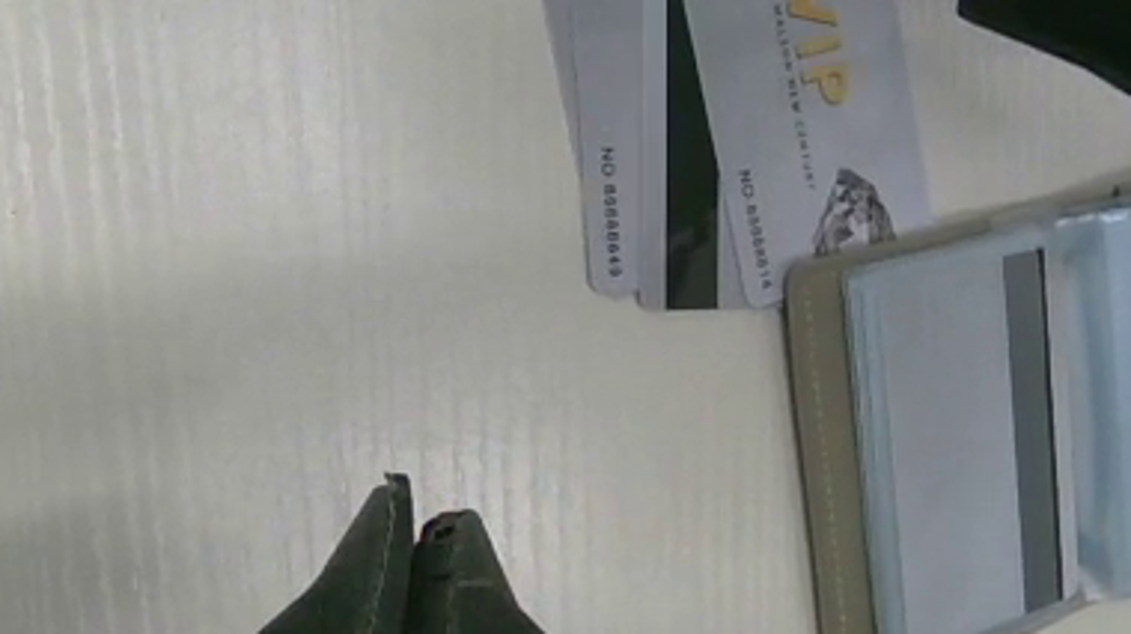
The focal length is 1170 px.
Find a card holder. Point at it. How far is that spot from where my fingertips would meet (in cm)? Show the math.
Where the fingertips would meet: pixel (436, 536), depth ≈ 14.9 cm
Card holder: pixel (1058, 412), depth ≈ 26.9 cm
Ahead = object depth - fingertip depth = 26.9 - 14.9 = 12.0 cm
Right of the fingertips ≈ 13.9 cm
Down from the fingertips ≈ -1.3 cm
Distance = sqrt(ahead^2 + right^2 + down^2) = sqrt(12.0^2 + 13.9^2 + (-1.3)^2) = 18.4 cm
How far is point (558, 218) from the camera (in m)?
0.223
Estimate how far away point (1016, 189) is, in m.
0.272
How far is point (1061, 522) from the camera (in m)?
0.274
